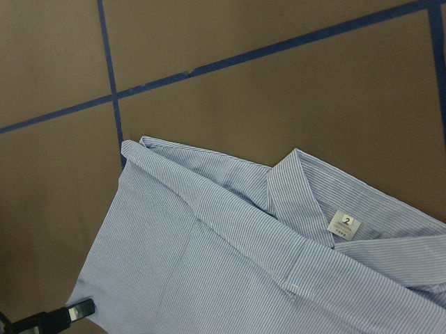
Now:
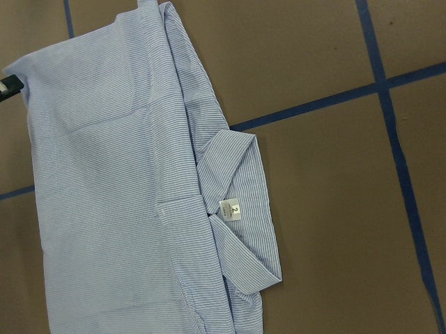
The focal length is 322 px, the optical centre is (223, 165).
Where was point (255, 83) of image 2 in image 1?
[290, 0]
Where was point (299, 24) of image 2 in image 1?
out of view
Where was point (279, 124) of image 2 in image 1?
[314, 45]
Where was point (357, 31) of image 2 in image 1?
out of view
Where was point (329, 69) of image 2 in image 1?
out of view
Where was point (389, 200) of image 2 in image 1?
[427, 128]
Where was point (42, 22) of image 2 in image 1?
out of view
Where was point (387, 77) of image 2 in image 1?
out of view
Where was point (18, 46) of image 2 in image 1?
out of view
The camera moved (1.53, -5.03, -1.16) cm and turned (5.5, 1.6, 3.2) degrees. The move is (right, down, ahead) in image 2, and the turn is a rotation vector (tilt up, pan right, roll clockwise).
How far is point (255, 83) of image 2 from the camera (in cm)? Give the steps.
Same point in image 1: (290, 0)
Lens distortion: small
Corrected for the turn = (290, 0) rotated by (-5.5, -1.6, -3.2) degrees = (270, 35)
Parallax in y = 35 − 83 = -48 px
Pixels from centre = 35 − 165 = -130 px
Depth = (focal length × move down − pixels from centre × move ahead) / parallax = (322 × (-5.03) − (-130) × (-1.16)) / (-48) = (-1619.66 − 150.8) / (-48) = -1770.46 / (-48) = 36.9 cm
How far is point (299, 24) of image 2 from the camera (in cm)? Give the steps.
Same point in image 1: out of view, so can't triangulate
Depth by eye ≈ 35.0 cm
